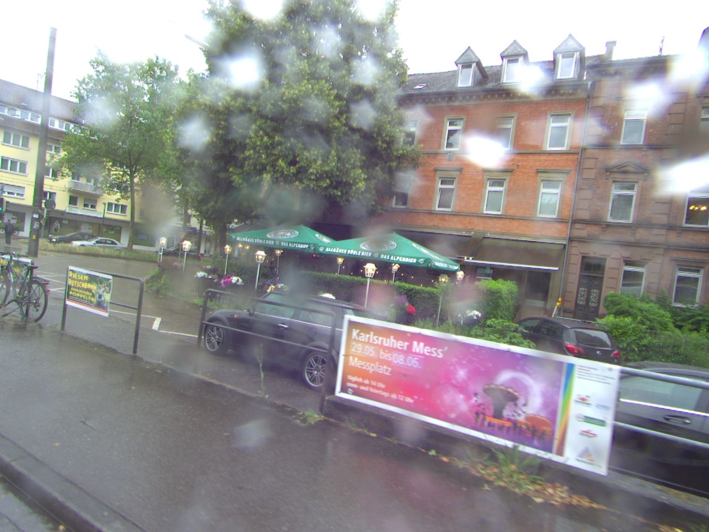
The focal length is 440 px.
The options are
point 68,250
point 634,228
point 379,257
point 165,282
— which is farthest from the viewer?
point 68,250

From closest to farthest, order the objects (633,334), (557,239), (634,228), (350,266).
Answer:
1. (633,334)
2. (634,228)
3. (557,239)
4. (350,266)

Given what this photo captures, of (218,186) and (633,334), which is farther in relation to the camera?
(218,186)

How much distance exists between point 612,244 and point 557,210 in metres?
3.10

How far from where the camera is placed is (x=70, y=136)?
113ft

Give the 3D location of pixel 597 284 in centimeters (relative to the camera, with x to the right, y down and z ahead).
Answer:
(1215, 90, 2229)

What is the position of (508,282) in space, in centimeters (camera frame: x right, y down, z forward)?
(677, 70, 1940)

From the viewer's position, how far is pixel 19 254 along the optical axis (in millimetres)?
7763

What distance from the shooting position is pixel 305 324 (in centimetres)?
721

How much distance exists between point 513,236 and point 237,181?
14800mm

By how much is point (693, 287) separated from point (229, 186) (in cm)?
2277

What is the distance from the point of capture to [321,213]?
25652 mm

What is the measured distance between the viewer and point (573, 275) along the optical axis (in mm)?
22575

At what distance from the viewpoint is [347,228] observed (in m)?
28.6

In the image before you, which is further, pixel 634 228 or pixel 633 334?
pixel 634 228

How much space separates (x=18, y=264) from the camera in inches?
312

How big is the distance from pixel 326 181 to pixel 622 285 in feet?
50.3

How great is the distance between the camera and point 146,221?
58051 mm

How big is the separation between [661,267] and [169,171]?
26.5 m

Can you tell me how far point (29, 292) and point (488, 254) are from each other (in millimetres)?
20140

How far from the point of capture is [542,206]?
23.8 m

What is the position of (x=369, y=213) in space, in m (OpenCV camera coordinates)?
(0.78, -2.65, 23.07)

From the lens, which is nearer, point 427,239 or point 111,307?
point 111,307
